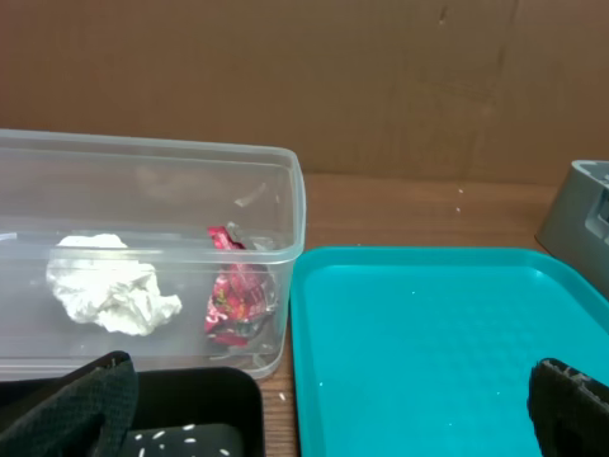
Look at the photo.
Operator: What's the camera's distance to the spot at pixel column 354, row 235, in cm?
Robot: 47.8 cm
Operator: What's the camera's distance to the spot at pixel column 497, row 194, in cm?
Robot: 60.8 cm
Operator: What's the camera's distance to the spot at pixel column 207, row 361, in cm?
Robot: 29.1 cm
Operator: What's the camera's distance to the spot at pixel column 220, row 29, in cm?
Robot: 52.4 cm
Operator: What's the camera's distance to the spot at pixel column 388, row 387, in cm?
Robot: 29.3 cm
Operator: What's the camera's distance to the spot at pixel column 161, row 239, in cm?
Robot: 42.4 cm
